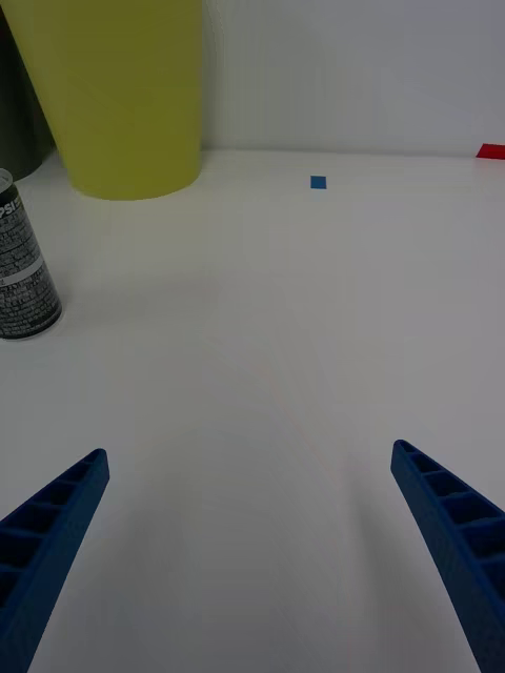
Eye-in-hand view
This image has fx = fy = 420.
Q1. Determine whether the spot at pixel x=361, y=97 is positioned at a distance of less than 0.8 meters from the camera.
A: Yes
B: No
A1. A

Q2. What's the range from the camera to the can at x=23, y=264?
A: 0.158 meters
B: 0.431 meters
C: 0.713 meters
D: 0.261 meters
A2. D

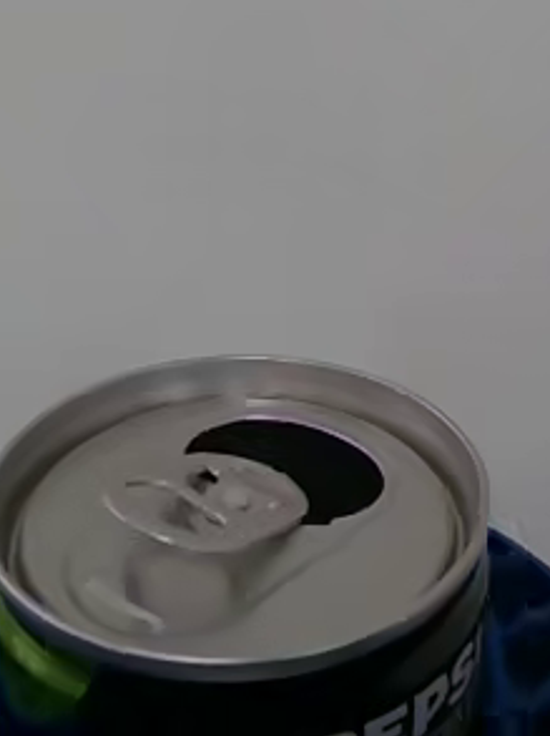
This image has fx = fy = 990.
Q3. Determine whether the spot at pixel x=3, y=59 is positioned at a distance of less than 0.13 meters from the camera.
A: No
B: Yes
A3. A

Q4. What's the range from the camera to the spot at pixel x=6, y=184?
A: 0.271 meters
B: 0.068 meters
C: 0.136 meters
D: 0.540 meters
A4. A

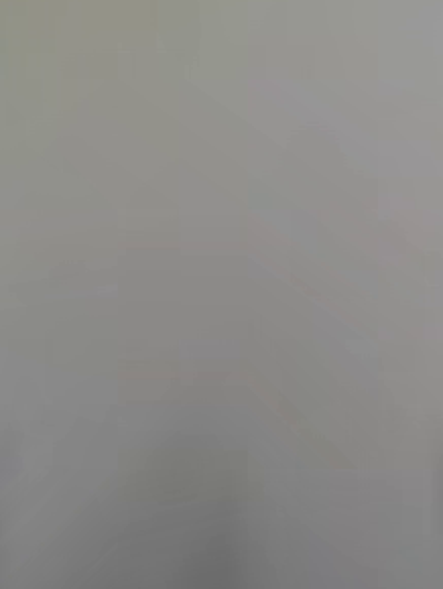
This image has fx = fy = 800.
Q5. Determine whether the spot at pixel x=399, y=299 is positioned at a distance of less than 0.5 meters from the camera.
A: Yes
B: No
A5. A

Q6. What's the range from the camera to the spot at pixel x=267, y=466?
A: 0.122 meters
B: 0.197 meters
A6. B

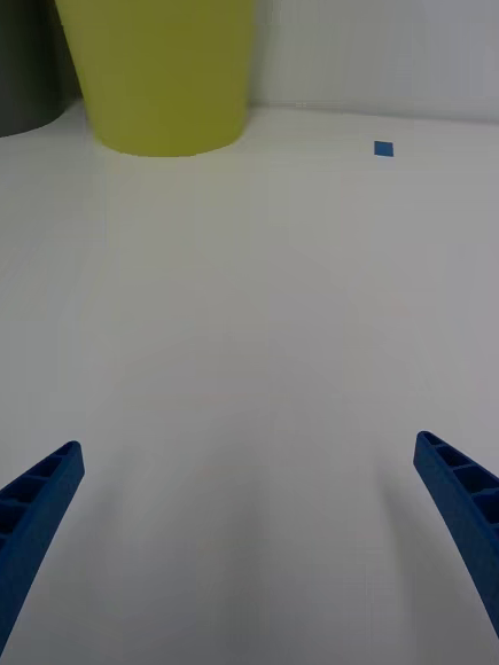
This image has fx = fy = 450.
Q7. Determine whether the light green bin at x=161, y=48 is positioned at a distance of less than 0.8 meters from the camera.
A: No
B: Yes
A7. B

Q8. What's the range from the camera to the spot at pixel x=125, y=278?
A: 0.561 meters
B: 0.284 meters
C: 0.144 meters
D: 1.108 meters
A8. B

